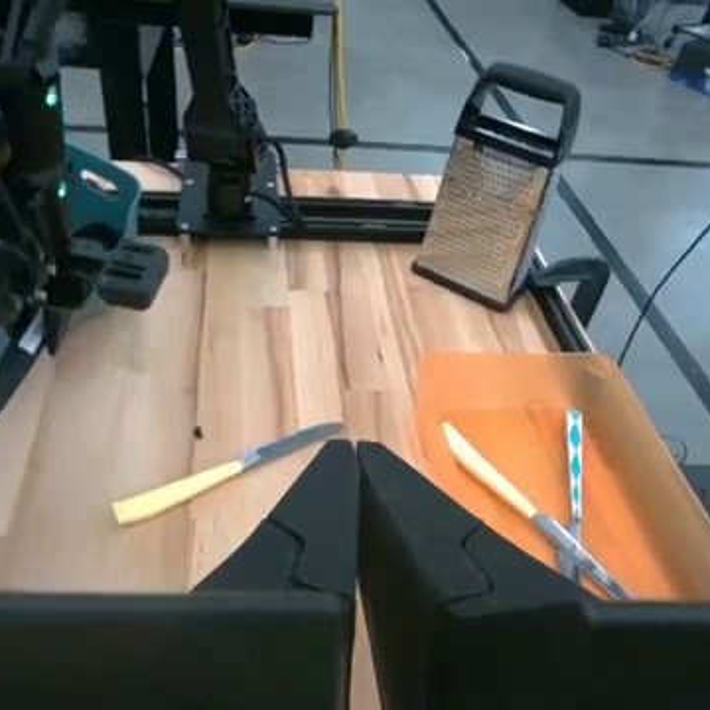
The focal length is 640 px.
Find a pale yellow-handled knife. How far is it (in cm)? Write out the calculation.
Pixel: (156, 501)
Endpoints: (117, 516), (341, 429)
Size in the image = √((341 - 117)² + (516 - 429)²) = 240 px
Physical size ≈ 21.0 cm
Distance = focal length · physical size / size in the image = 640 · 21.0 / 240 = 56.0 cm
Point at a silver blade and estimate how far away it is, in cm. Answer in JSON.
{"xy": [261, 454], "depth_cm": 55.8}
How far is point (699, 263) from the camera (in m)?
2.47
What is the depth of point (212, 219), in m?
0.78
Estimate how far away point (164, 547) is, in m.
0.49
